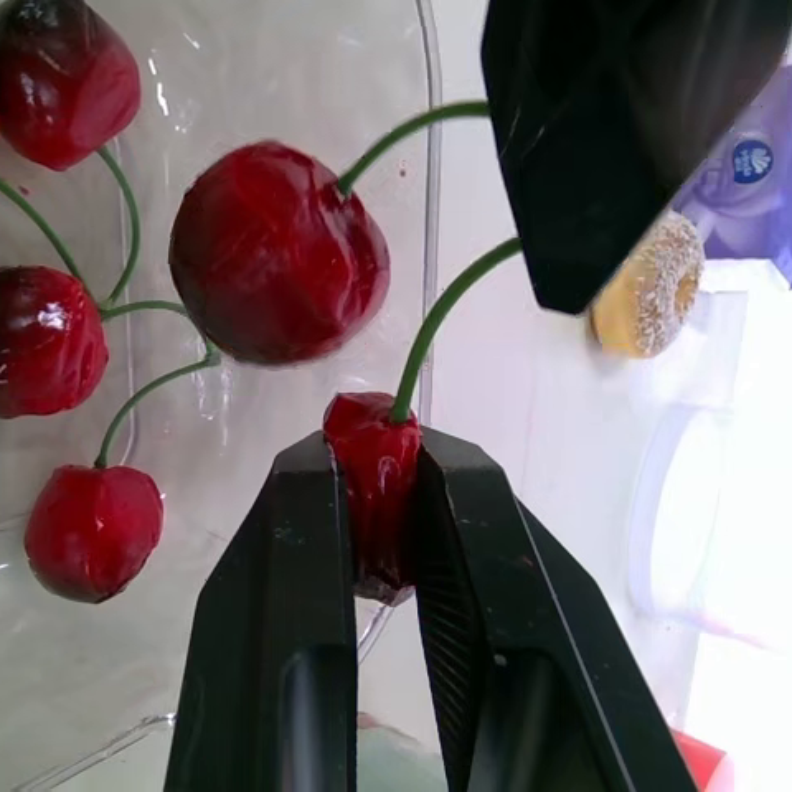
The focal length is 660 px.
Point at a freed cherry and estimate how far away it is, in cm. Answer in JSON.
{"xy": [276, 256], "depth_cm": 8.2}
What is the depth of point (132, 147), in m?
0.153
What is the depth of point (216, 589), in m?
0.067
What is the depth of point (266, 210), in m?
0.084
